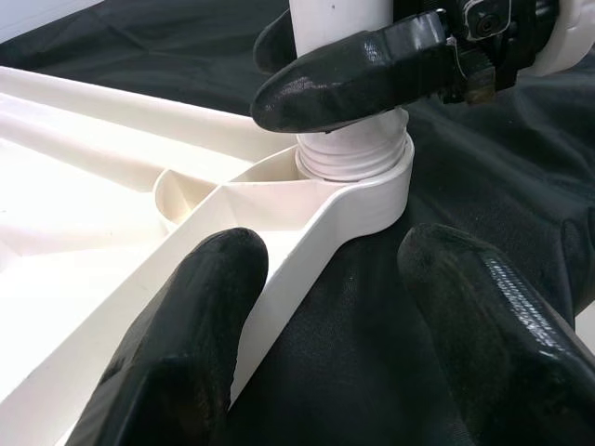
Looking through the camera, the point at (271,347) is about 5.4 in away.
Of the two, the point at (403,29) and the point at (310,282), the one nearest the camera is the point at (403,29).
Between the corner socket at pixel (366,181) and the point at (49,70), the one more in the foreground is the corner socket at pixel (366,181).
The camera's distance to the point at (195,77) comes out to 11.3 in.
